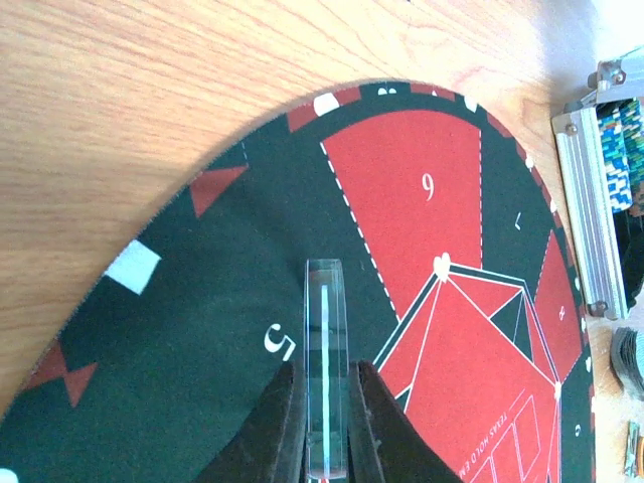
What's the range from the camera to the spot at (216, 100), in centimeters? Approximately 12.5 centimeters
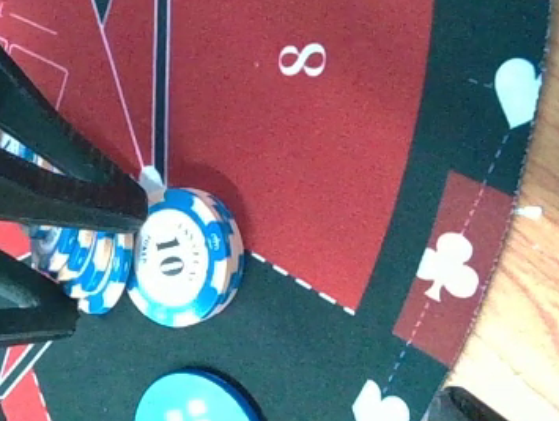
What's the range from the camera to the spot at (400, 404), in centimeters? Approximately 15.6 centimeters
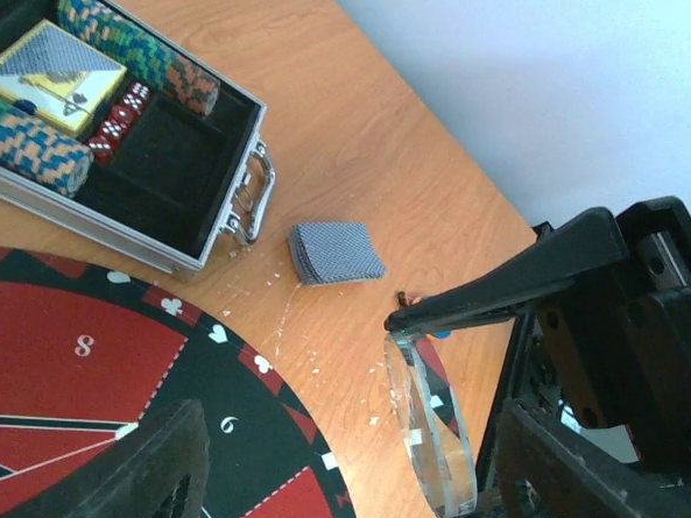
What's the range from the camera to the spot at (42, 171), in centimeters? Approximately 29.3 centimeters
